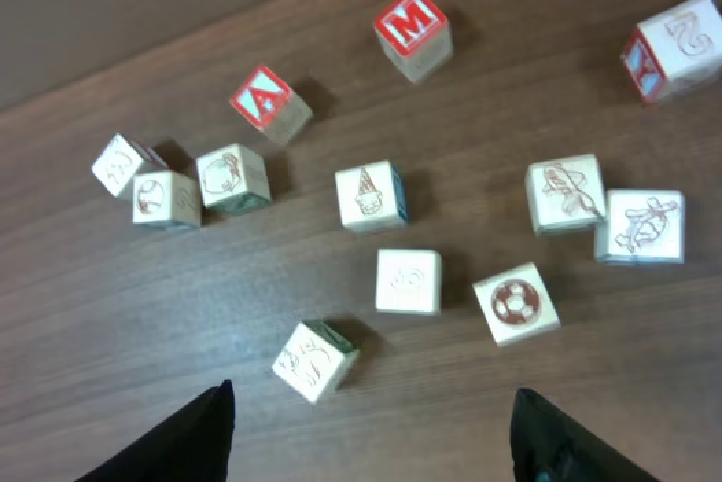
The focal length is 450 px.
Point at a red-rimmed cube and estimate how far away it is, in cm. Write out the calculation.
Pixel: (268, 102)
Opposite edges: (244, 82), (299, 130)
Apparent size = √((299 - 244)² + (130 - 82)²) = 73 px
Physical size ≈ 4.1 cm
Distance from the camera = focal length · physical size / apparent size = 450 · 4.1 / 73 = 25.3 cm
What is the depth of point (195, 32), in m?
0.312
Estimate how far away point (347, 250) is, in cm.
26.5
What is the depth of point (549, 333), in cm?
23.1
